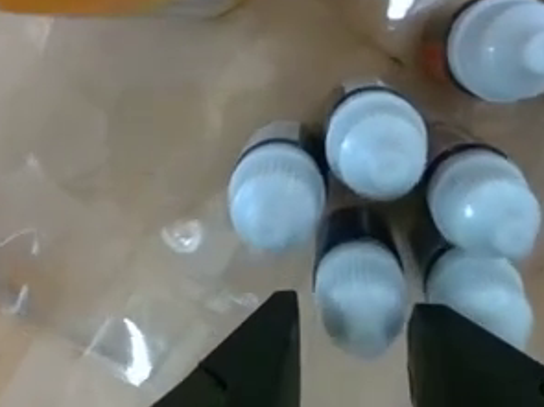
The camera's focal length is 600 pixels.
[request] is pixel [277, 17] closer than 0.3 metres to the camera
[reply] yep
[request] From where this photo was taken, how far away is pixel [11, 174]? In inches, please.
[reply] approx. 5.7 inches
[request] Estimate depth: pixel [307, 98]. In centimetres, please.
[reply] approx. 13.5 centimetres
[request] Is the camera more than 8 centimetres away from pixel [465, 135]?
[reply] yep
